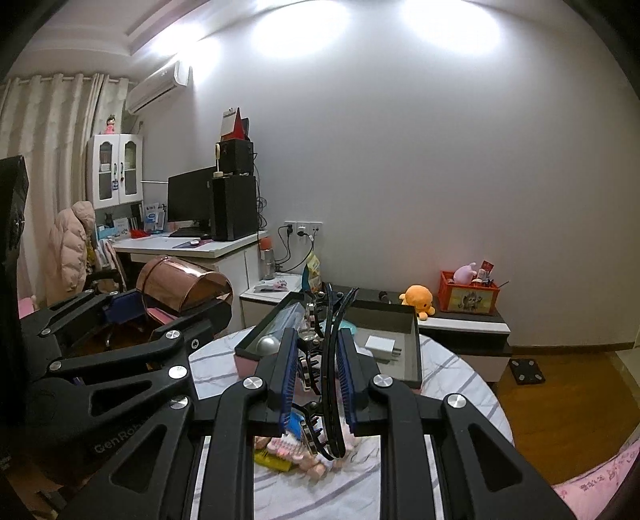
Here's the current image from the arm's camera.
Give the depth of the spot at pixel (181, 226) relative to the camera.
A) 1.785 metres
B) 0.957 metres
A) 1.785 metres
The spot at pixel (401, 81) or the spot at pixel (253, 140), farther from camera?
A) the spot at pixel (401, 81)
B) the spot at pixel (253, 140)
B) the spot at pixel (253, 140)
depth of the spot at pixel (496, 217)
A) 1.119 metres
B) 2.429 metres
A) 1.119 metres
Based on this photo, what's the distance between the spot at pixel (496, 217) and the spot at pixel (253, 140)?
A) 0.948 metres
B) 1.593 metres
B) 1.593 metres
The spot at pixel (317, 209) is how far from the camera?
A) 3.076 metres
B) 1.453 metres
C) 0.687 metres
B) 1.453 metres
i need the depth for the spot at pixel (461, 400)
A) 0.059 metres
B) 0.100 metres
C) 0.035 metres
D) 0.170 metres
A) 0.059 metres
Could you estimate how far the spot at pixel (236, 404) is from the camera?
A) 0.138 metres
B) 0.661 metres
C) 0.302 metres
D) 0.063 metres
D) 0.063 metres
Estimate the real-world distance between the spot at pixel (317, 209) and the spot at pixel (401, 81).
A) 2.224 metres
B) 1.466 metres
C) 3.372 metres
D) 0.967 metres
D) 0.967 metres
